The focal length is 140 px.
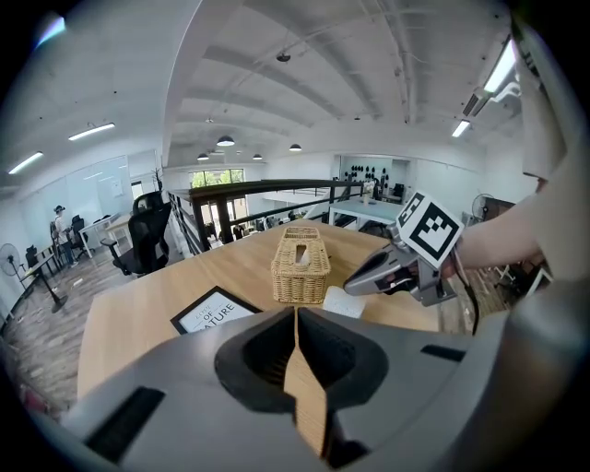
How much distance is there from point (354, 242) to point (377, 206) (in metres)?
1.392

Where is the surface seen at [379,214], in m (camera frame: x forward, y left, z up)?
(1.322, -0.899, 0.247)

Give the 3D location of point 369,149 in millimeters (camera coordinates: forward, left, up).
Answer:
(4459, -2901, 3398)

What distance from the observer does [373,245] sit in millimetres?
638

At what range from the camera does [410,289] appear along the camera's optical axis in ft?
0.563

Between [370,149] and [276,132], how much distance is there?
4.190m

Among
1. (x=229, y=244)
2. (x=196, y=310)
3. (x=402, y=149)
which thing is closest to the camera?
(x=196, y=310)

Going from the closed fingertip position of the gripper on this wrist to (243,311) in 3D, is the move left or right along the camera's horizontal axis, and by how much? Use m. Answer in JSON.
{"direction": "left", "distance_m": 0.127}

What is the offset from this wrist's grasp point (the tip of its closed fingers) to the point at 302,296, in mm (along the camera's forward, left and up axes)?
(208, -13, -88)

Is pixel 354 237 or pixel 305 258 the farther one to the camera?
pixel 354 237

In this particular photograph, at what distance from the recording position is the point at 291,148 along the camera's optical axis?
17.059ft

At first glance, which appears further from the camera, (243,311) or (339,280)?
(339,280)

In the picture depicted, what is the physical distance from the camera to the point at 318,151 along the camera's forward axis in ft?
18.403

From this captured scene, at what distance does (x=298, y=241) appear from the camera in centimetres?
44.6

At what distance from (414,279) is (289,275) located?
230 millimetres

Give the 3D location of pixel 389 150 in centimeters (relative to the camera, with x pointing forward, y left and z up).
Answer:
(405.0, -352.9, 322.2)

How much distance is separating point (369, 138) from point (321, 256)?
6.161 metres

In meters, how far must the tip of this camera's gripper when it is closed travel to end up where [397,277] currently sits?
0.160

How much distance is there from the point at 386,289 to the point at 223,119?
6603 mm

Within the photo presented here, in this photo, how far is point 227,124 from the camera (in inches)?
165.75

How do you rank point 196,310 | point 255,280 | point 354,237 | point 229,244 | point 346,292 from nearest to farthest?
point 346,292
point 196,310
point 255,280
point 229,244
point 354,237

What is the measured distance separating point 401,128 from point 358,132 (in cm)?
164.1

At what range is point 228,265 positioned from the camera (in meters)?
0.482

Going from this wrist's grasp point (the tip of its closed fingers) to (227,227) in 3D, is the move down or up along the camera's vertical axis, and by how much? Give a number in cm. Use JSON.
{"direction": "up", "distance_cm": 12.0}

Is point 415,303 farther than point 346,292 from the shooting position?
Yes

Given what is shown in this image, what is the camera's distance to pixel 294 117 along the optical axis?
15.146 feet

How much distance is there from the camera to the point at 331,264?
499 mm
